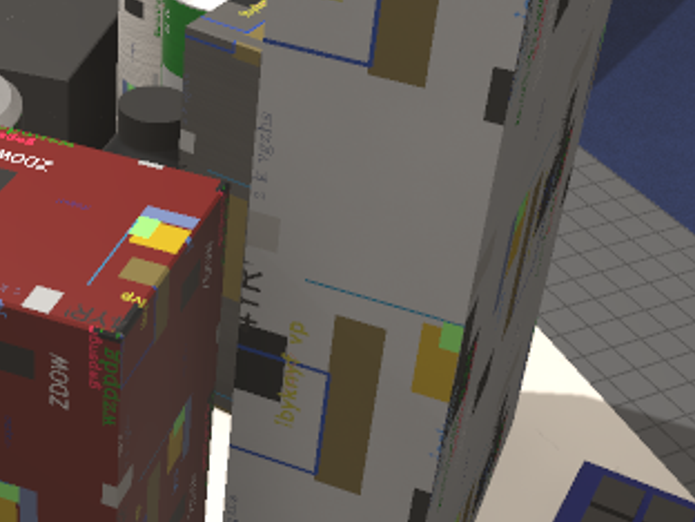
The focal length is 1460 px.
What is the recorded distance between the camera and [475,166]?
0.332 metres

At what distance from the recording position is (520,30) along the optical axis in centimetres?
31.1

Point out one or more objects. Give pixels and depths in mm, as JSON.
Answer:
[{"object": "box", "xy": [410, 195], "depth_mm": 341}]

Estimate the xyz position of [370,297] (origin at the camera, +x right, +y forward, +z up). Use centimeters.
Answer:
(0.6, 36.0, -0.9)

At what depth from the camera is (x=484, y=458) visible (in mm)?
519

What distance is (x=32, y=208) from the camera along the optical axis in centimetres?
35.1

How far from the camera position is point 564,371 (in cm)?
63.9

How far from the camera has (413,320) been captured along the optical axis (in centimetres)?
36.0

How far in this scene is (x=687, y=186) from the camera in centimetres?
209.9

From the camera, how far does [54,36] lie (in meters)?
0.693
